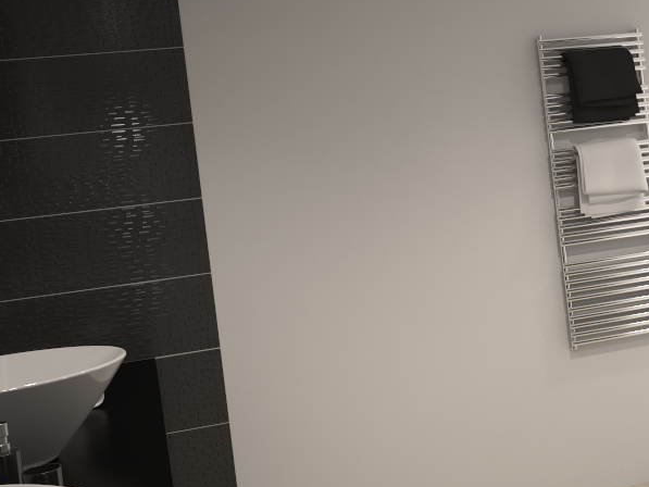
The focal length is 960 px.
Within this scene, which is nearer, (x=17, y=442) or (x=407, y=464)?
(x=17, y=442)

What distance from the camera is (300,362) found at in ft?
12.2

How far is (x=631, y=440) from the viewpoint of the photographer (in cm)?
399

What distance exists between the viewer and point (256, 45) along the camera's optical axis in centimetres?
363

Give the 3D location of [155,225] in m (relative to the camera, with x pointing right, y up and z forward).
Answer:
(-0.61, 0.07, 3.58)

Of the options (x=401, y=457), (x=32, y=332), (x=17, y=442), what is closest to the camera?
(x=17, y=442)

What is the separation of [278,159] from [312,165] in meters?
0.13

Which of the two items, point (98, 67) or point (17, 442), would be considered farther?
point (98, 67)

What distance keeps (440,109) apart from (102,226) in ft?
4.46

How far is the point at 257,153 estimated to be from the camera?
365 cm

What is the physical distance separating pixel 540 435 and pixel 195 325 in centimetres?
147

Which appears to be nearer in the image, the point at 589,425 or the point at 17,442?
the point at 17,442

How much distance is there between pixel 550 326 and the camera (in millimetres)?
3900

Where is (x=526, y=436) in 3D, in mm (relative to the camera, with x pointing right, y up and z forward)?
(820, -783, 3893)

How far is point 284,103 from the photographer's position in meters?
3.66

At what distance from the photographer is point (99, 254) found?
3.55 m

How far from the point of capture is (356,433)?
3758 mm

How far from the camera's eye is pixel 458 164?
150 inches

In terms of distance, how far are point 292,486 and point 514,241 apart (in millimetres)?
1287

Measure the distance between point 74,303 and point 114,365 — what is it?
4.56 ft

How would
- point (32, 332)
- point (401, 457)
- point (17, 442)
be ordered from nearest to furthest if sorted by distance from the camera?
point (17, 442)
point (32, 332)
point (401, 457)

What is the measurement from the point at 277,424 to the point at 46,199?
1.18 metres

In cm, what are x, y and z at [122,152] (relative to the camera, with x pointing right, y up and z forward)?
(-73, 33, 355)
